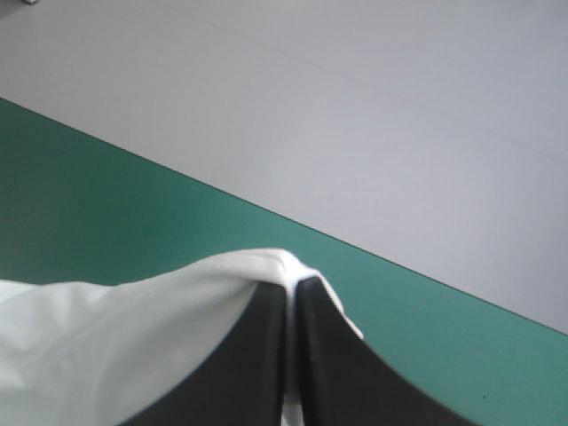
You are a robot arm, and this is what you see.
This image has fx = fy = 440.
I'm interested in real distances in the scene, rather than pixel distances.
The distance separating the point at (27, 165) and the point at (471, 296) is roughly 55.1 cm.
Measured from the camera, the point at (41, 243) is 45.8 cm away.
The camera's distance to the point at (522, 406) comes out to 46.1 cm.
